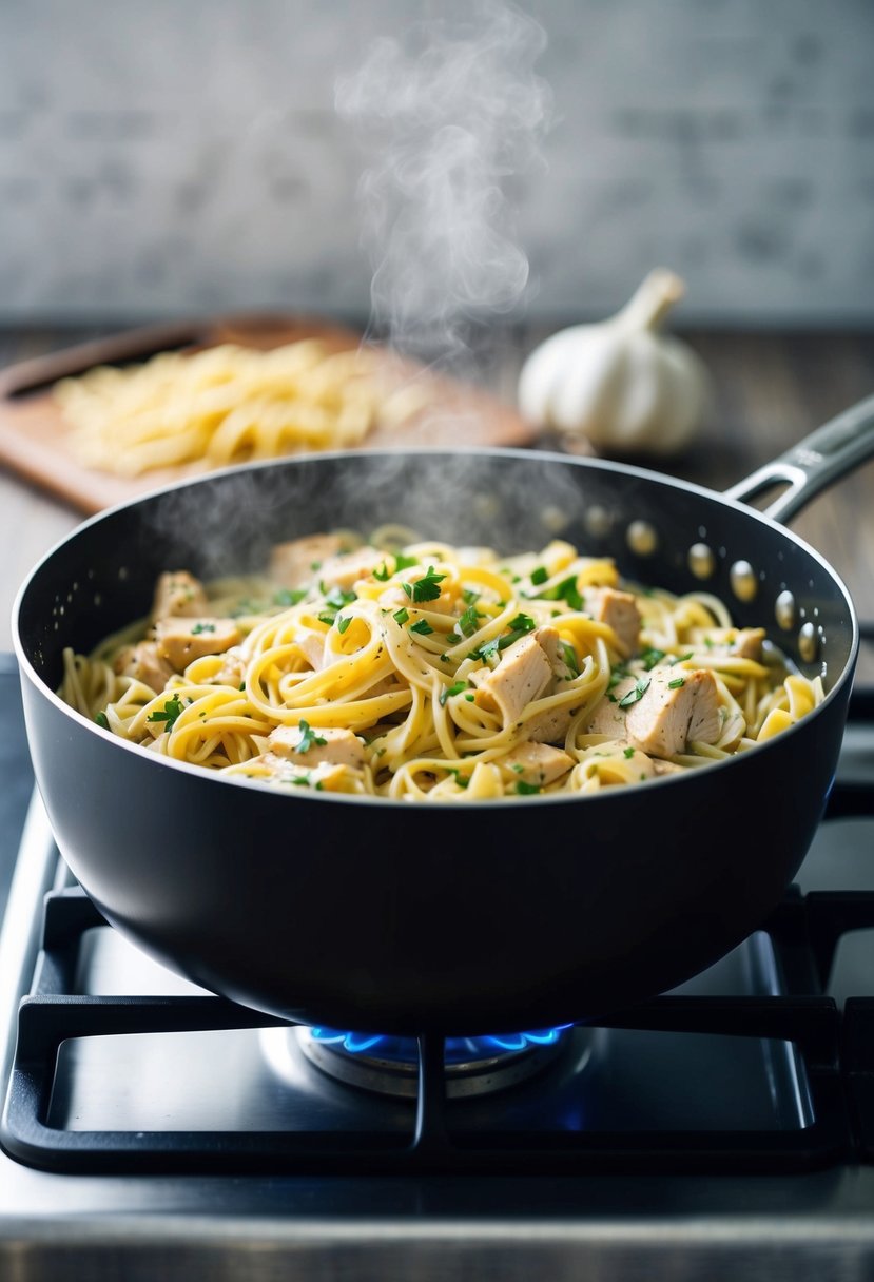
What's the depth of the burner cap in this frame?
Answer:
about 61.7 cm
I'm trying to figure out if the blue flame or the pan rim is closer to the camera. Which?
Answer:
the blue flame
How far away from the viewer does the pasta near (440, 674) sit?
Answer:
about 65.2 cm
